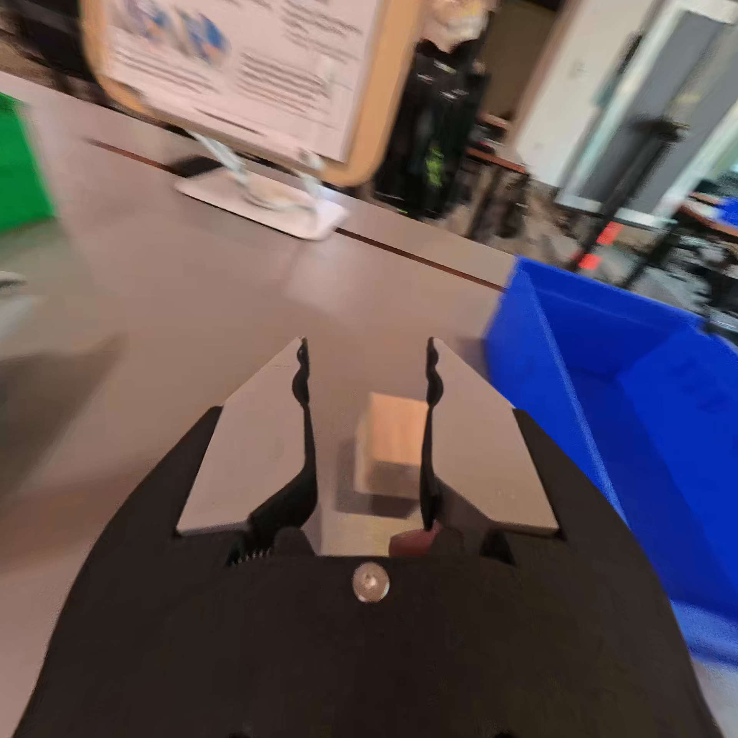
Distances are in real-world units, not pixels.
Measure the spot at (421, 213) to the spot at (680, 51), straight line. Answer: Roughly 54.0 inches
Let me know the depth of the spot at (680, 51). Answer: Roughly 19.7 inches
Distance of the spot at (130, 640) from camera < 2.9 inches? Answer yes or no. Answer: Yes
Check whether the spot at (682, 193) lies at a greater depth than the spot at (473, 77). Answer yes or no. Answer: No
